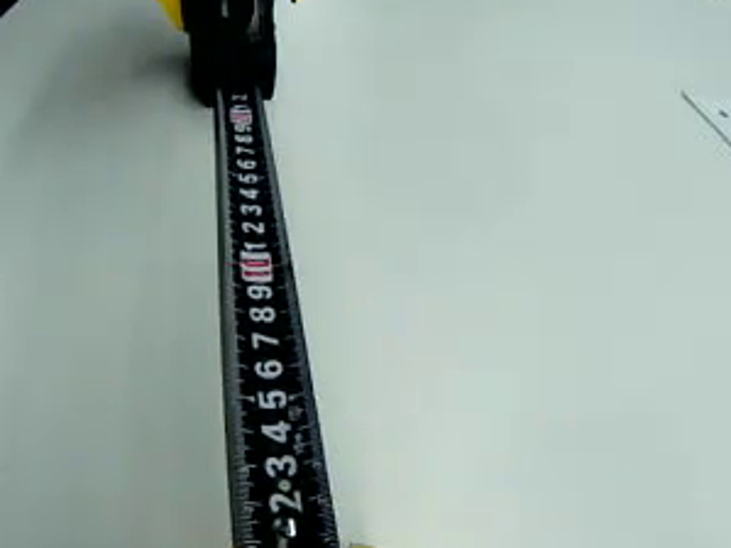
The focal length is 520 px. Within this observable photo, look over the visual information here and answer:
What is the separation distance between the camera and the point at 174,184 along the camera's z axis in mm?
217

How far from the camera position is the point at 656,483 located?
141 mm

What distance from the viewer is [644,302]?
19.0cm

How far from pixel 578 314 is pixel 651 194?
10.3cm

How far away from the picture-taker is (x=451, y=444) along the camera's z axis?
14.8 centimetres

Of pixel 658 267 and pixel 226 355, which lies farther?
pixel 658 267

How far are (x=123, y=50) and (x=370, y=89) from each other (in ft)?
0.602

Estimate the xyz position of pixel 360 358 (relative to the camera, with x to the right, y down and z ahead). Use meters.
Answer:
(-0.001, 0.027, 0.166)

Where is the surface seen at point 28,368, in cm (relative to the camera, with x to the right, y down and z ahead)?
(-11.8, 3.2, 15.2)

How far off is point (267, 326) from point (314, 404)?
0.030m

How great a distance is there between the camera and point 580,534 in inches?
5.15

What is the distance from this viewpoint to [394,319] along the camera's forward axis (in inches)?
6.95

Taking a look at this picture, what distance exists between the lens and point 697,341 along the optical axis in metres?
0.179

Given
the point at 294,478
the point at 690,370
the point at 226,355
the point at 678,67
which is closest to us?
the point at 294,478

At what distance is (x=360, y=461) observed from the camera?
0.143 m

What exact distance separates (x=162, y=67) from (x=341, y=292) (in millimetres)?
213

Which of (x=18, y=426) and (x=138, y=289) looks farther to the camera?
(x=138, y=289)

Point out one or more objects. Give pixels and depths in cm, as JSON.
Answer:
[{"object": "case", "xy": [233, 40], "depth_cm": 23.3}]
